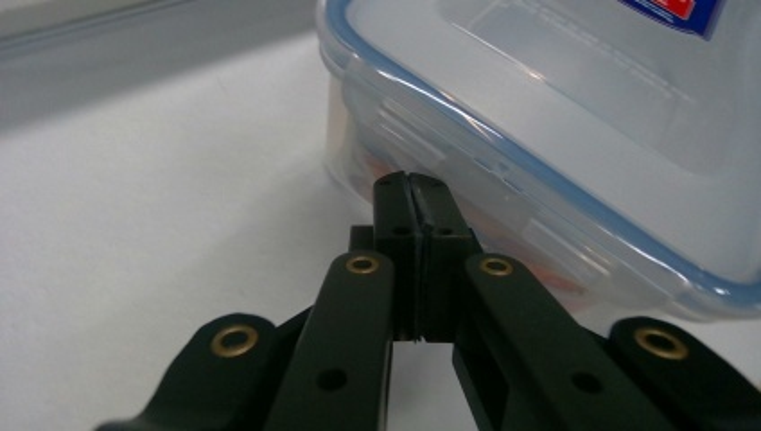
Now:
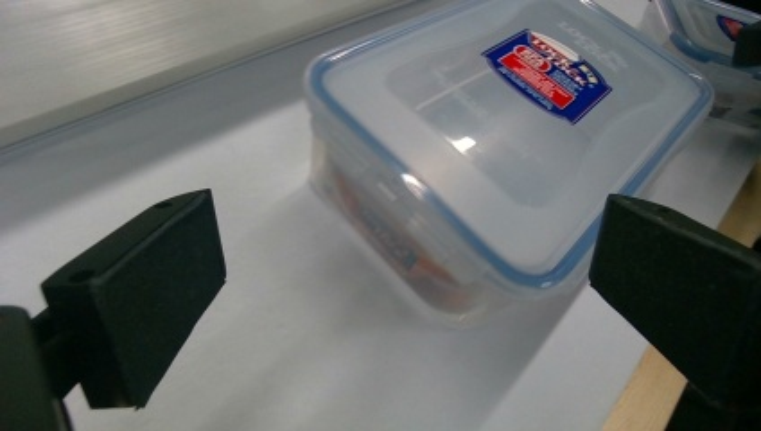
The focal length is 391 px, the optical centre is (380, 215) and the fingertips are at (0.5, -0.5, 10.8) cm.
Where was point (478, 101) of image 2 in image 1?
[567, 17]
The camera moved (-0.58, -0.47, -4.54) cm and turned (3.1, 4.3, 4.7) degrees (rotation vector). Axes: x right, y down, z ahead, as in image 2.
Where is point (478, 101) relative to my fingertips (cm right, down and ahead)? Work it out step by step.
Match in image 1: (567, 17)
Lens distortion: small
Without the rotation = (567, 17) rotated by (-3.1, -4.3, -4.7) degrees = (513, 36)
Disparity in y = 36 - 101 = -65 px
Pixels from centre = 36 - 215 = -179 px
Depth = (focal length * move down - pixels from centre * move ahead) / disparity = (391 * (-0.47) - (-179) * (-4.54)) / (-65) = (-183.77 - 812.66) / (-65) = -996.43 / (-65) = 15.3 cm
Right of the camera = (x - centre x) * depth / focal length = (478 - 380) * 15.3 / 391 = 3.8 cm
Down from the camera = (y - centre y) * depth / focal length = (101 - 215) * 15.3 / 391 = -4.5 cm
Offset = (right, down, depth) - fingertips = (3.8, -4.5, 15.3) - (0.5, -0.5, 10.8) = (3.3, -4.0, 4.5) cm
Would the fingertips close on that exact spot? no
